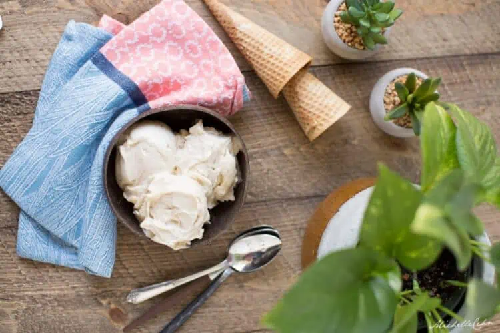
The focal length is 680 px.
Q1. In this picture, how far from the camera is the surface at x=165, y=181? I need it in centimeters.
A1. Its depth is about 56.4 centimeters.

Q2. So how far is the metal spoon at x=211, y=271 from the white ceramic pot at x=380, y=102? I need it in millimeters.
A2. Around 216 millimeters, point to point.

